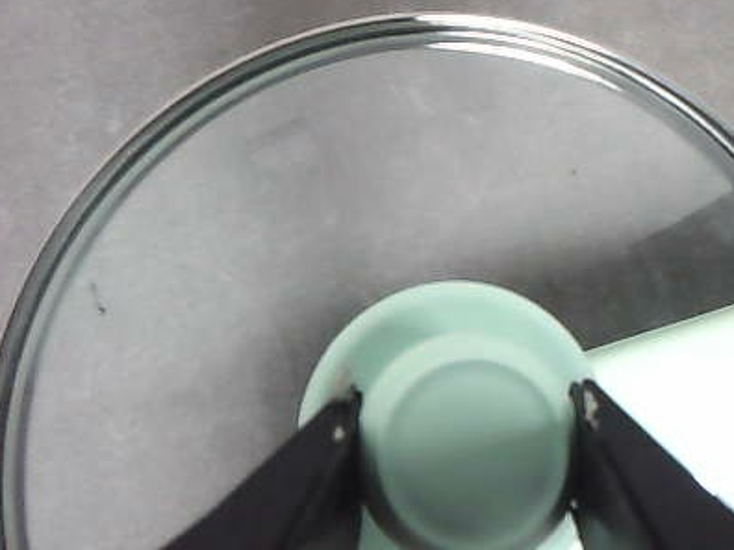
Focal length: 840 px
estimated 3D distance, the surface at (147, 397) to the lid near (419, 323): 30.2cm.
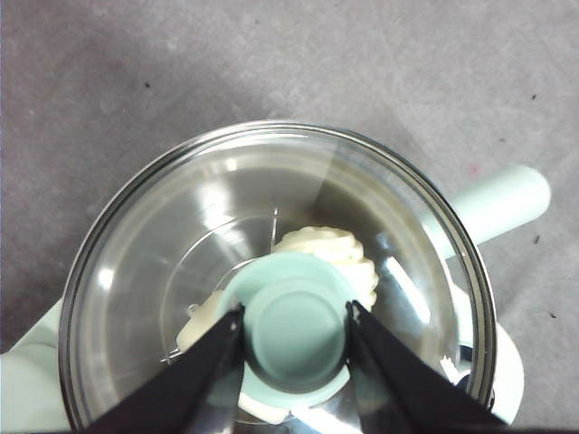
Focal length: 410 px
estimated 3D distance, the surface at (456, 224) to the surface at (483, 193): 7.1cm.
